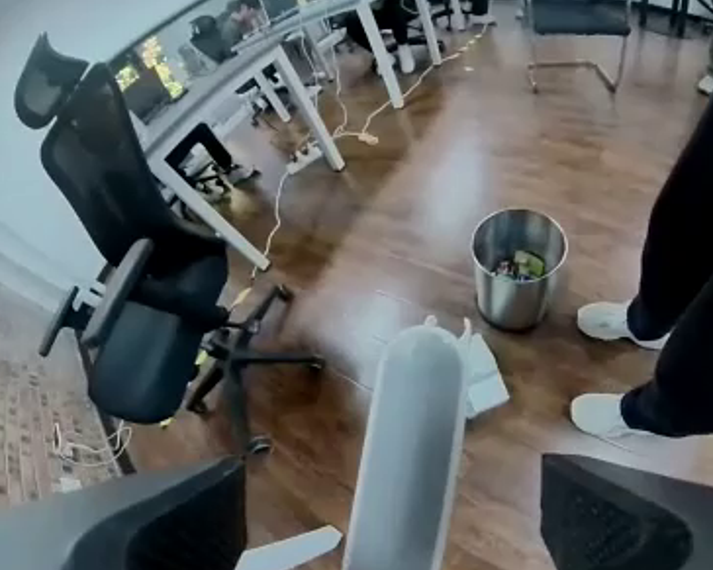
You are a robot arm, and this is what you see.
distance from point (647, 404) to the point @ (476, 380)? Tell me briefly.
approx 16.6 inches
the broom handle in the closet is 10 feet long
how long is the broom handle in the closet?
10 feet
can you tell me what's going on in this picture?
a gripper's camera looks down at an office with a wood floor, where someone in dark pants stands near a bin and a black chair sits by some desks.
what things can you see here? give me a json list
["office chair", "trash can", "desks", "power strip", "white cables", "person's legs", "white shoes", "wood floor", "gripper"]
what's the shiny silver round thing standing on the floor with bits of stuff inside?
a metal trash can
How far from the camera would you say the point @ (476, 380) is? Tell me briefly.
28.7 inches.
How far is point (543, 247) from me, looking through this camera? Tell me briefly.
About 30.2 inches from the camera.
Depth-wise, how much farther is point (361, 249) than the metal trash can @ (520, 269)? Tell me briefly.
By about 15.7 inches.
